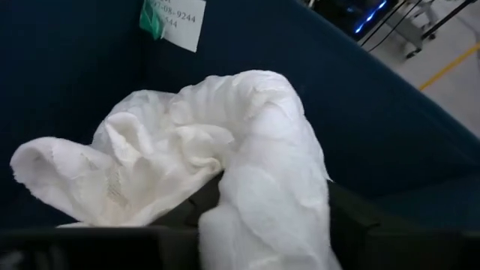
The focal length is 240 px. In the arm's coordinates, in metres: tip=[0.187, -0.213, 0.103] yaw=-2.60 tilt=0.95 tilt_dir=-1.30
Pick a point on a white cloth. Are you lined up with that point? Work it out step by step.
White cloth: pixel (255, 151)
Where the gripper would land if lowered vertically: (264, 178)
Error right in the image ~ -0.018 m
Error up in the image ~ -0.005 m (measured in the arm's xy plane; from this camera angle, the point appears above the landing spot)
Image right, in the arm's axes = (cos(yaw), sin(yaw)) = (cos(-2.60), sin(-2.60)) = (-0.857, -0.516)
Image up, in the arm's axes = (-sin(yaw), cos(yaw)) = (0.516, -0.857)
Move = error right * image right + error up * image up = -0.018 * (-0.857, -0.516) + (-0.005) * (0.516, -0.857) = (0.013, 0.014) m
Target = tip + move = (0.187, -0.213) + (0.013, 0.014) = (0.200, -0.199) m
Distance to move = sqrt(0.013**2 + 0.014**2) = 0.019 m
Lined up (within 0.02 m)? 0.019 < 0.02, so yes
